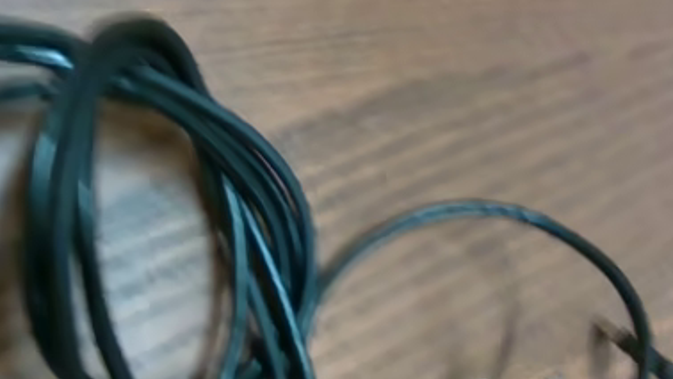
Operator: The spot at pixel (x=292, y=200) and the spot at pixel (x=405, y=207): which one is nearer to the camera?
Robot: the spot at pixel (x=292, y=200)
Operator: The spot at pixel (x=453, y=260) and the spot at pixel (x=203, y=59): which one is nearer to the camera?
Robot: the spot at pixel (x=203, y=59)
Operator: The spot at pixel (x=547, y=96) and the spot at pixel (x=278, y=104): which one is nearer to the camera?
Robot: the spot at pixel (x=278, y=104)
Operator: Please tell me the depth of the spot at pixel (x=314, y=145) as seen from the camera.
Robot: 0.190 m
